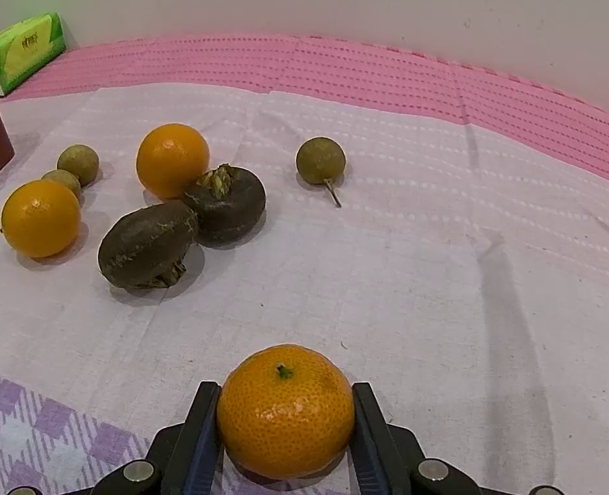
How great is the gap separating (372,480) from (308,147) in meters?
0.153

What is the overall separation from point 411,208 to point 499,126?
0.458 ft

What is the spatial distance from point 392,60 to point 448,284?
0.264 meters

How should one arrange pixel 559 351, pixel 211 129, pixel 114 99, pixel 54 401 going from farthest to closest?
pixel 114 99, pixel 211 129, pixel 559 351, pixel 54 401

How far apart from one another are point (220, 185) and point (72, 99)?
0.760 feet

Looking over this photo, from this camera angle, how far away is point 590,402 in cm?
12.0

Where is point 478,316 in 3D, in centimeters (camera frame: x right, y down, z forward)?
(7.0, 2.6, 14.8)

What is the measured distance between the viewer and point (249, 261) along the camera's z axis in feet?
0.539

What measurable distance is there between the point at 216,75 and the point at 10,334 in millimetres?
251

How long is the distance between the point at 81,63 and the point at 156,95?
185 millimetres

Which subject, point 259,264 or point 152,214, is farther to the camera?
point 259,264

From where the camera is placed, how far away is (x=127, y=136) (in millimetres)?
236

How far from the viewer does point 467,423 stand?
0.384 feet

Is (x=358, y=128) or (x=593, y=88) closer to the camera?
(x=358, y=128)

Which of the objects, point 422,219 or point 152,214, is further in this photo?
point 422,219

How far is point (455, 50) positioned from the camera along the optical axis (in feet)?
1.155

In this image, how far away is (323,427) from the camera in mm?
92

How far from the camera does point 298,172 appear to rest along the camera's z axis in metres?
0.208

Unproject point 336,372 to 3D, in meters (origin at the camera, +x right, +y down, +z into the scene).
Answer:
(0.009, 0.035, 0.107)

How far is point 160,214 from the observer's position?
140 mm

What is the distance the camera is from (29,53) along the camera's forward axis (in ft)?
1.131

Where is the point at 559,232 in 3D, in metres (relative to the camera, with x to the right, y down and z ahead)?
(0.139, -0.012, 0.188)

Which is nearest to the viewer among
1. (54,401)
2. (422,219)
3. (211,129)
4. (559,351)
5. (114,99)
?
(54,401)
